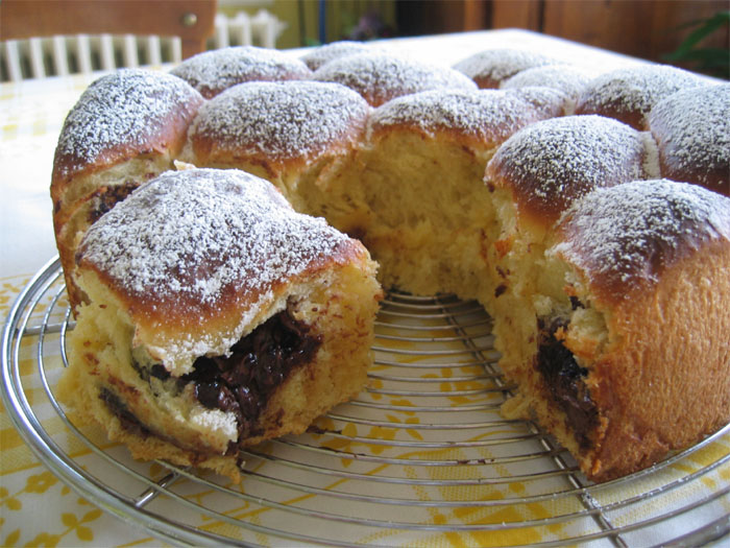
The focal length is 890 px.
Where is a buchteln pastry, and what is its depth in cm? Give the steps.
Location: (215, 319)
Edge pixels: (58, 388), (374, 266)
Size in pixels = √((374 − 58)² + (388 − 266)²) = 339 px
Real size ≈ 8.0 cm
Distance = focal length × real size ÷ size in pixels = 890 × 8.0 ÷ 339 = 21.0 cm
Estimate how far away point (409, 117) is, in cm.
26.3
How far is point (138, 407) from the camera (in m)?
0.205
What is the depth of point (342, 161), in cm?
26.3
